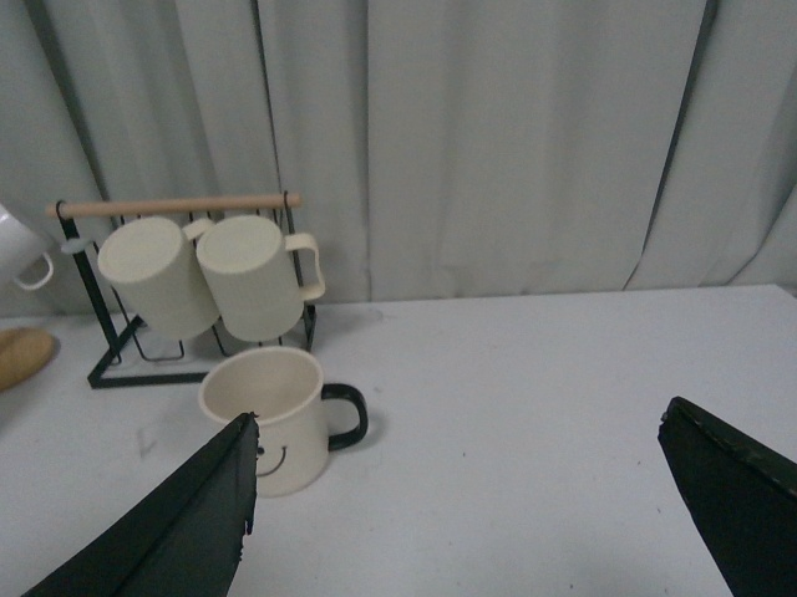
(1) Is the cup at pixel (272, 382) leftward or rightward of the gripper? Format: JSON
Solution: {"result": "left"}
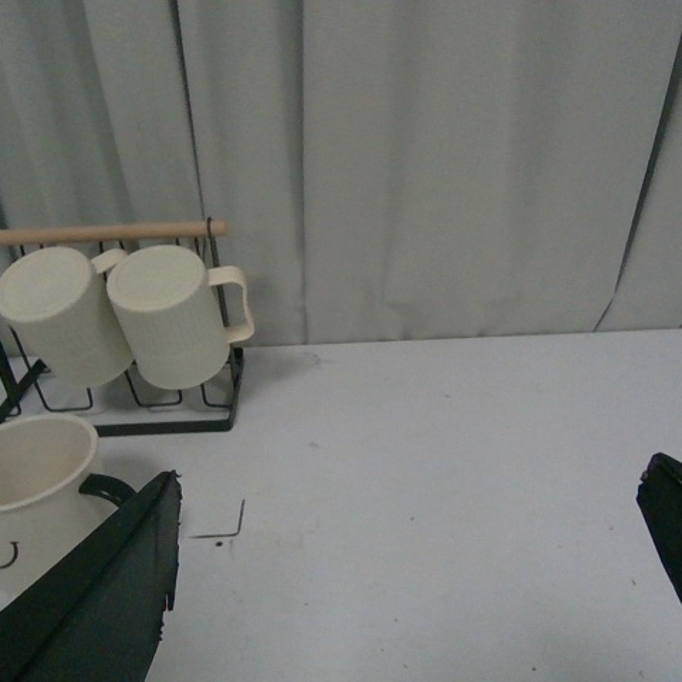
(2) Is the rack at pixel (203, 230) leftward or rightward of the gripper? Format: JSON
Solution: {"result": "left"}
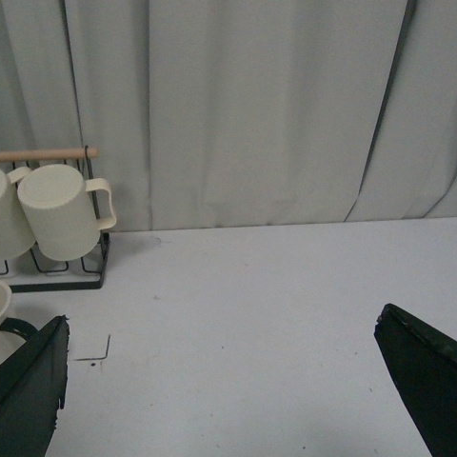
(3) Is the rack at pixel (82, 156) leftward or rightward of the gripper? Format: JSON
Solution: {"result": "left"}
